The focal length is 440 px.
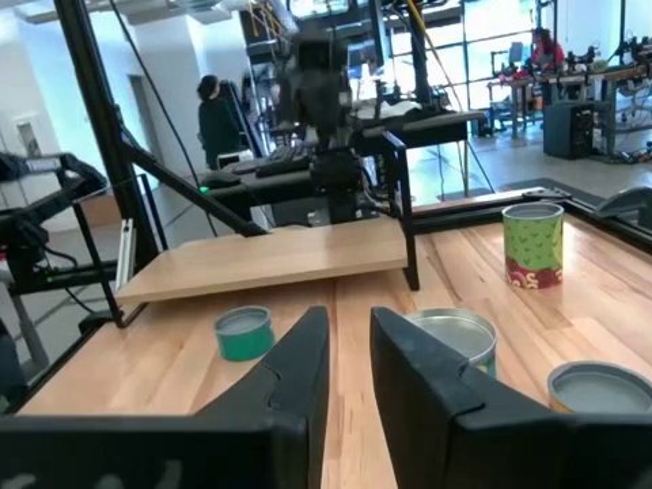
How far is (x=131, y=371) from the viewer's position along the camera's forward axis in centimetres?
48.2

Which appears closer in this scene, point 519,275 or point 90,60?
point 519,275

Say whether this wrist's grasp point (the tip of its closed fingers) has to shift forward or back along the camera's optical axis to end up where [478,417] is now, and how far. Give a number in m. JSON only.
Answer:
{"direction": "back", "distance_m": 0.051}

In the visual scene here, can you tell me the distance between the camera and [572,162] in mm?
4800

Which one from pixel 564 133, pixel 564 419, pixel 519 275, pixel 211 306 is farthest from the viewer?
pixel 564 133

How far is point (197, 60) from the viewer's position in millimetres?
4459

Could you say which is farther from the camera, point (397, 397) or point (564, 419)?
point (397, 397)

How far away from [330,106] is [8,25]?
477.2 cm

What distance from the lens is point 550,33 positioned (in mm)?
4517

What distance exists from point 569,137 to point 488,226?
4.862m

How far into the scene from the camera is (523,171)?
4738 mm

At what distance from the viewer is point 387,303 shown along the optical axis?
1.775ft

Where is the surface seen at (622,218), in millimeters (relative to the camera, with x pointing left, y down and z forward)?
(-425, -38, 643)

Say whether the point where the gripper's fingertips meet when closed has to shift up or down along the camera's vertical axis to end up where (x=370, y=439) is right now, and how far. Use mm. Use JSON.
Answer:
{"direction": "down", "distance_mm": 129}

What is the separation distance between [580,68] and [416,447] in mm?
5572

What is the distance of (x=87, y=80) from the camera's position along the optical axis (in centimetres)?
66.3

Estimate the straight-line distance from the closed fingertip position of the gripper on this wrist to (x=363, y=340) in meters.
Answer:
0.370

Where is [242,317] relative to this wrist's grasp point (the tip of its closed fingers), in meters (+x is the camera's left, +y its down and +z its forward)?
(0.103, 0.064, 0.397)

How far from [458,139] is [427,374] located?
3.863ft

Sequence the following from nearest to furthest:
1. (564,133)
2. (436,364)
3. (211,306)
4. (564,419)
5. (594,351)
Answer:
(564,419), (436,364), (594,351), (211,306), (564,133)

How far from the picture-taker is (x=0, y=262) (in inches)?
31.25

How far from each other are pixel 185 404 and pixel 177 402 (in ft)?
0.033

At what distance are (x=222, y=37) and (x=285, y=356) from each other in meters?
4.933

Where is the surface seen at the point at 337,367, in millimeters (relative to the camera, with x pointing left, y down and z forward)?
(-11, 120, 430)

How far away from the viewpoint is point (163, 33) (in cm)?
437.2

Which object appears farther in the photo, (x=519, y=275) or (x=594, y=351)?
(x=519, y=275)

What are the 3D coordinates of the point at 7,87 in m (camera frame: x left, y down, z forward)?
(2.993, -1.474, 4.022)
